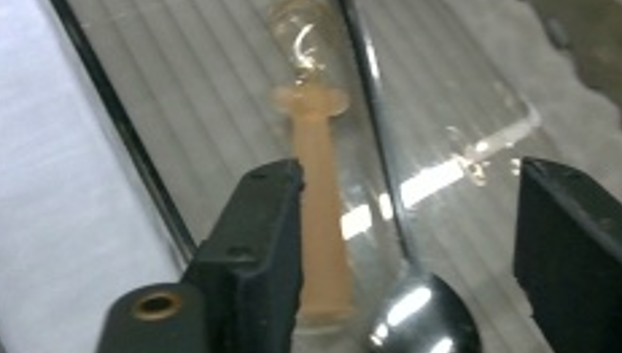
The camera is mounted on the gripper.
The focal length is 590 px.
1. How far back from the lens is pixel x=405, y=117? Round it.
Roughly 22 cm from the viewpoint.
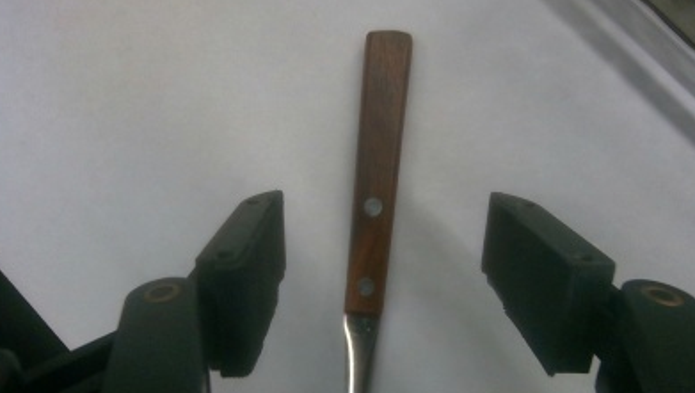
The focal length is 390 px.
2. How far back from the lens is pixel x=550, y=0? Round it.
Roughly 14 cm from the viewpoint.
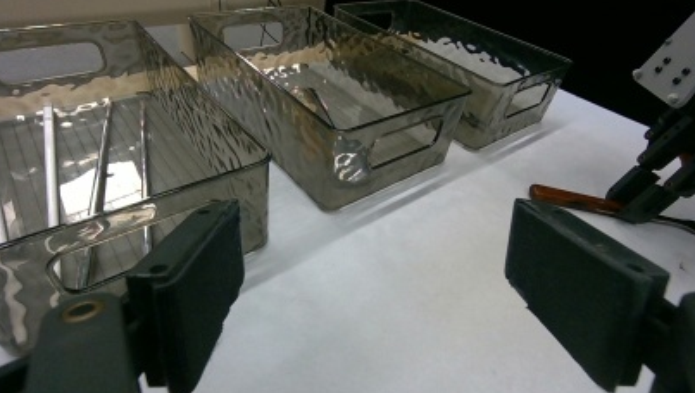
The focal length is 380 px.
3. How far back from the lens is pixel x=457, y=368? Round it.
Roughly 21 cm from the viewpoint.
